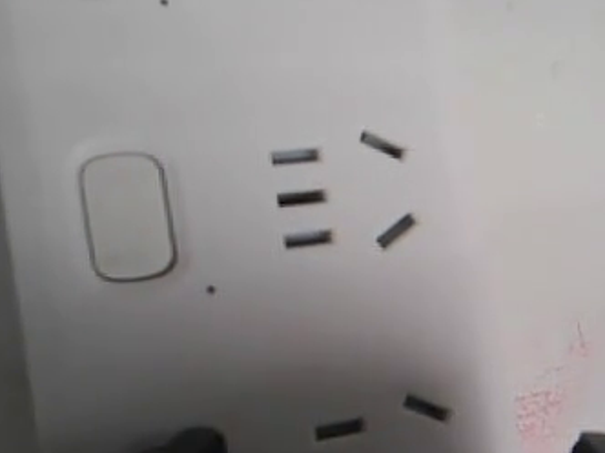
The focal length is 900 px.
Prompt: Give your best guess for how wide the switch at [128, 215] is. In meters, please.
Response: 0.011

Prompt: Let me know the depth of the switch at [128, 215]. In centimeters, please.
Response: 12.3

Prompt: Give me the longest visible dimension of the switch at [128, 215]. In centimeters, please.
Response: 1.7

